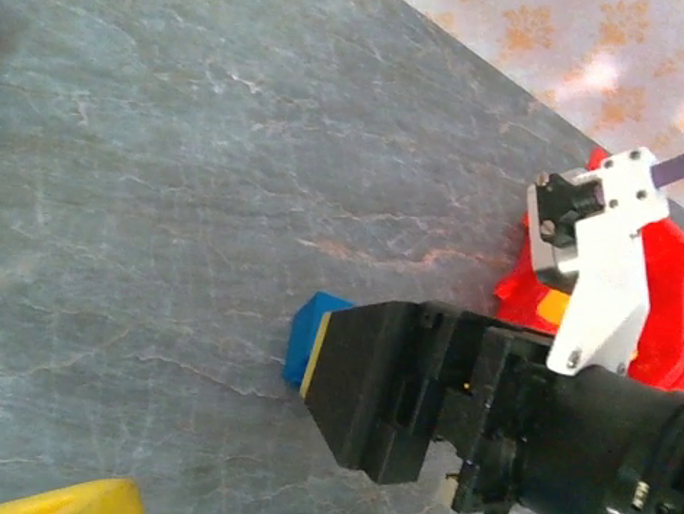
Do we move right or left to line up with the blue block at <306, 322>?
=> The blue block at <306, 322>? left.
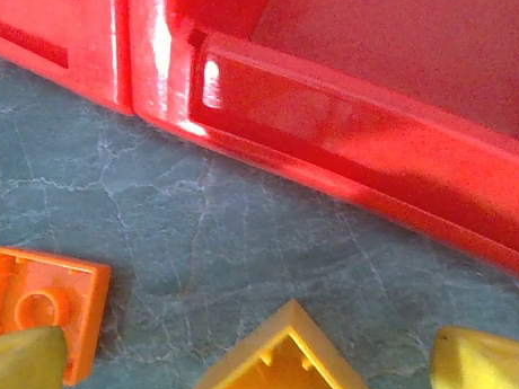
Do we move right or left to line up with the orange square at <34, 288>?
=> The orange square at <34, 288>? left.
